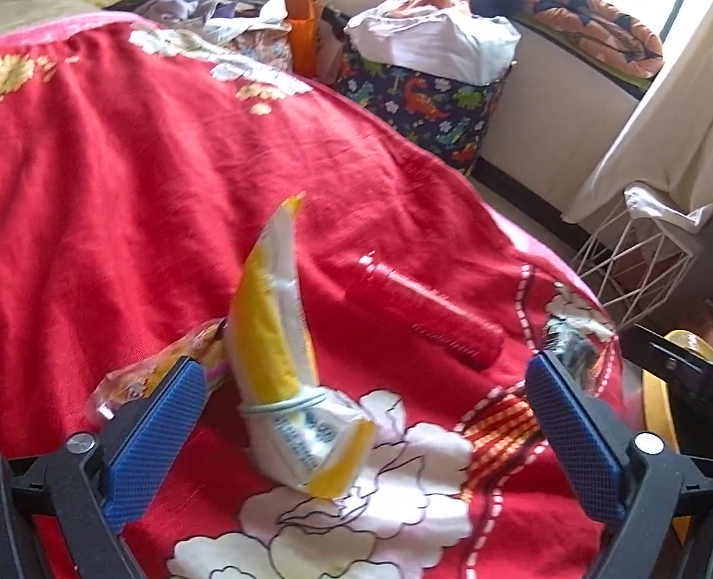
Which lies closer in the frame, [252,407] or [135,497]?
[135,497]

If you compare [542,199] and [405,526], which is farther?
[542,199]

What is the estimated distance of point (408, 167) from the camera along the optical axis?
320 mm

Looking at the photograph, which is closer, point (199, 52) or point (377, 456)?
point (377, 456)

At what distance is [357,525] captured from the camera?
0.134 m

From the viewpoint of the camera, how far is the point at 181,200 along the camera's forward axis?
21.1 centimetres

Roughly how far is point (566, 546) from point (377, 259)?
0.217 m

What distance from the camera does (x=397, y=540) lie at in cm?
13.5

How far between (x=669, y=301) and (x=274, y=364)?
1571 mm

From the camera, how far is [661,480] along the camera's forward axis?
0.172 ft

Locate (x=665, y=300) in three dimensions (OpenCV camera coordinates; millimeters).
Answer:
(1041, 65, 1035)

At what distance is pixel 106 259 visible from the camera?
15.3cm

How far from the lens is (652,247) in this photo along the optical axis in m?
1.008

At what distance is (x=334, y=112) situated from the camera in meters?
0.354

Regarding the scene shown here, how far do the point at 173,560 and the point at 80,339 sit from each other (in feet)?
0.300

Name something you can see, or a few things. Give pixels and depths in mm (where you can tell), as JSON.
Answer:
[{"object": "red cylinder", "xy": [424, 311], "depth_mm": 208}, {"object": "yellow-and-white wrapper", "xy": [285, 359], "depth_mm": 139}, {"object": "small orange-pink wrapper", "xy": [154, 375]}, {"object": "red floral blanket", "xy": [60, 205], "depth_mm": 168}]

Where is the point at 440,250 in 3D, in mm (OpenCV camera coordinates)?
(60, -28, 277)

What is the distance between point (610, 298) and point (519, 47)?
95.2 cm
